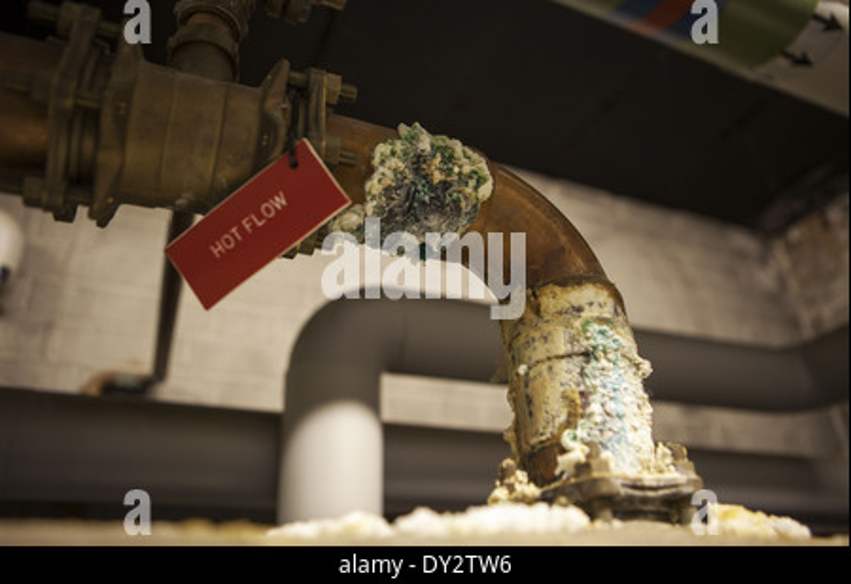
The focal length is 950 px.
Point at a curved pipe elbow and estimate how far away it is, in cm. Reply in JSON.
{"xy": [494, 214], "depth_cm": 57.6}
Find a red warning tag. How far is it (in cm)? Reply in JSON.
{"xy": [256, 223], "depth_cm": 49.3}
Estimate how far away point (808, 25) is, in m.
0.83
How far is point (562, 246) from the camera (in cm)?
58.2
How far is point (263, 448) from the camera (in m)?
0.85
